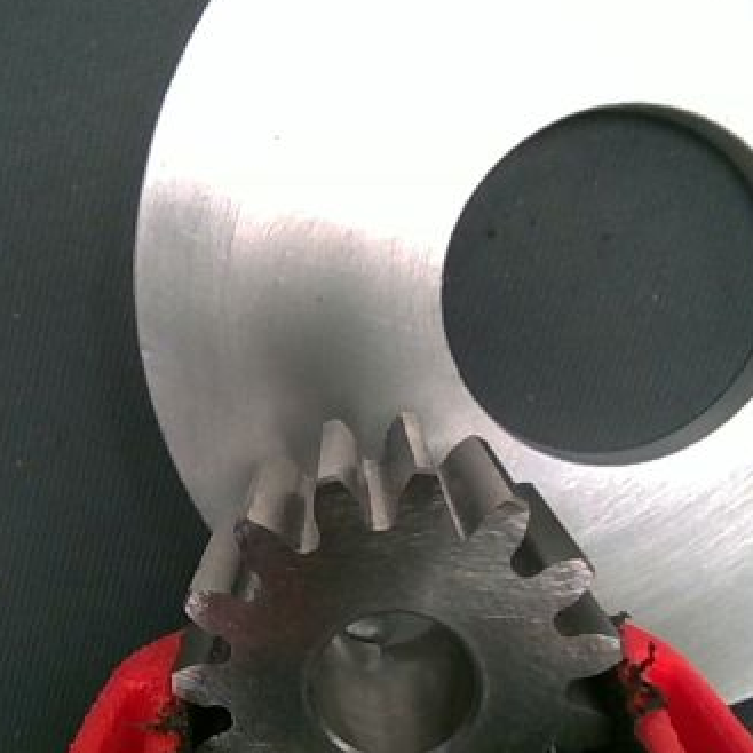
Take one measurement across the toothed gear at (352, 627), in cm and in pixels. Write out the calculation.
Actual span ≈ 3.7 cm
Edges: (212, 545), (555, 747)
Span in pixels = √((555 - 212)² + (747 - 545)²) = 398 px
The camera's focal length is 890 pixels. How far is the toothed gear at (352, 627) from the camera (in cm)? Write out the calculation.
Depth = focal length × actual span / span in pixels = 890 × 3.7 / 398 = 8.3 cm
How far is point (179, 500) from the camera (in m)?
0.137
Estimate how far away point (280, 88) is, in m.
0.119
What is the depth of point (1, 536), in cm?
14.0
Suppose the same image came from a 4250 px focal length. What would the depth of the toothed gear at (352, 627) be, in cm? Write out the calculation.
Depth = focal length × actual span / span in pixels = 4250 × 3.7 / 398 = 39.5 cm
